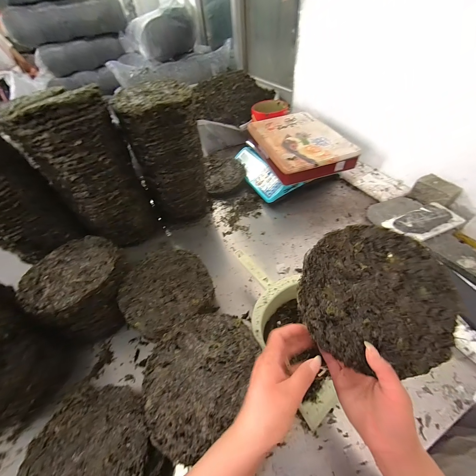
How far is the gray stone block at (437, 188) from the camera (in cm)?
66.5
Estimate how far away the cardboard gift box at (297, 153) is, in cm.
79.9
